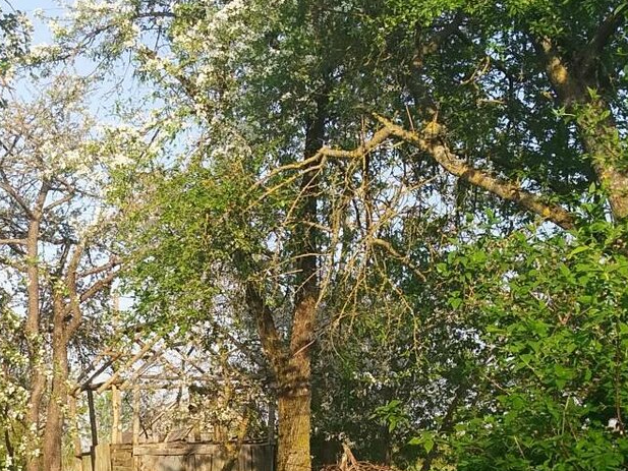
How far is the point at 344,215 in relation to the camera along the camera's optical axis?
14021 millimetres

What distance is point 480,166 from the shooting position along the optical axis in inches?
598

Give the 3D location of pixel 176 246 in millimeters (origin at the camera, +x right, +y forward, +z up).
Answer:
(-1470, 13888, -119)

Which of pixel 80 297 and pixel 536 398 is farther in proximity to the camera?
pixel 80 297

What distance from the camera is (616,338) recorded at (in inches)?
237

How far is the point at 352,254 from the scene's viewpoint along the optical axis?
13678mm

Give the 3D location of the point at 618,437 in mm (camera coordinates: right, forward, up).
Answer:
(1316, 5954, -893)

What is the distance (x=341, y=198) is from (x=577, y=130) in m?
2.71

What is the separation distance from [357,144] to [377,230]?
2.02 meters

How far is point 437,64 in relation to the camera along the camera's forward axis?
15073mm

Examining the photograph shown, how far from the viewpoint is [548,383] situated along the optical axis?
238 inches

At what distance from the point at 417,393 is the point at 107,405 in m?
23.1

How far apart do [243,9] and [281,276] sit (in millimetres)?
3078

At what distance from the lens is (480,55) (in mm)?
14641

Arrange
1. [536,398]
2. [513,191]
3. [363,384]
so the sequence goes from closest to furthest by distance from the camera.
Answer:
[536,398] → [513,191] → [363,384]

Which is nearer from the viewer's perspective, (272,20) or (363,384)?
(272,20)

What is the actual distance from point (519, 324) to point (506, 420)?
0.45 metres

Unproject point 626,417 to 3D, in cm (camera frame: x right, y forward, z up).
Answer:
(136, 602, -81)

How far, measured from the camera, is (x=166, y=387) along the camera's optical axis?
17586mm

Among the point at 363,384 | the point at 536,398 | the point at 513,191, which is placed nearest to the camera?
the point at 536,398

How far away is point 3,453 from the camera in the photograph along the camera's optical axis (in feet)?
36.7

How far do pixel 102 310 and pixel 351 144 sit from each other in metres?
10.1
